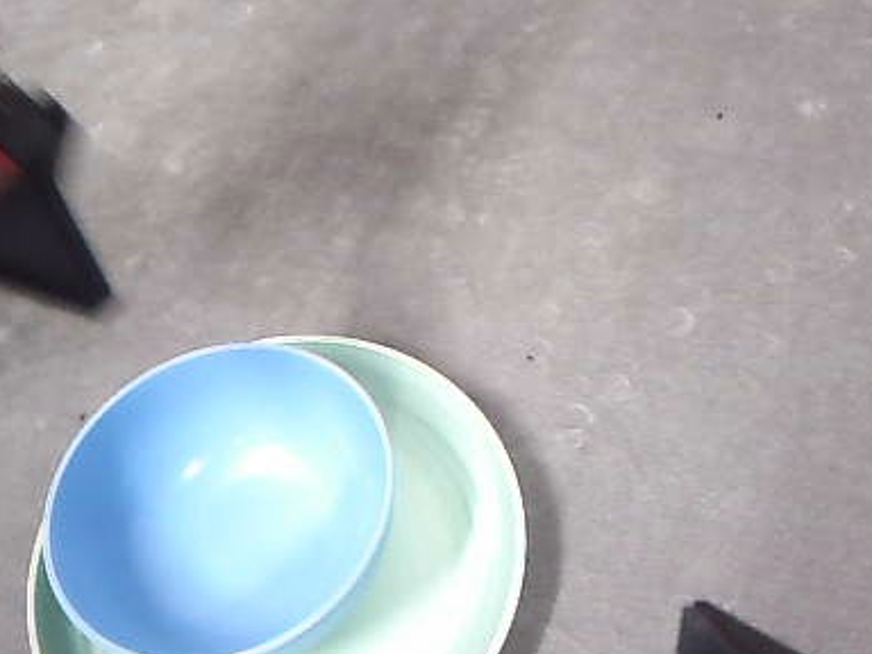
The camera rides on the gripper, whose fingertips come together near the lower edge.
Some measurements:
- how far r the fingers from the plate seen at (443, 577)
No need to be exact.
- I estimate 0.29 metres.
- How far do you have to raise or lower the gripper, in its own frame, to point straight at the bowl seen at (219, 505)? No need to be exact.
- The up/down offset of the bowl seen at (219, 505) from the tool axis, in the gripper's own frame, is 0.13 metres down.
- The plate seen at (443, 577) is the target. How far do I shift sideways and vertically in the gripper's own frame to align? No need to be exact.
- Go 0.06 metres to the right and 0.14 metres down.
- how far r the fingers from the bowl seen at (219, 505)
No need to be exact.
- I estimate 0.32 metres.
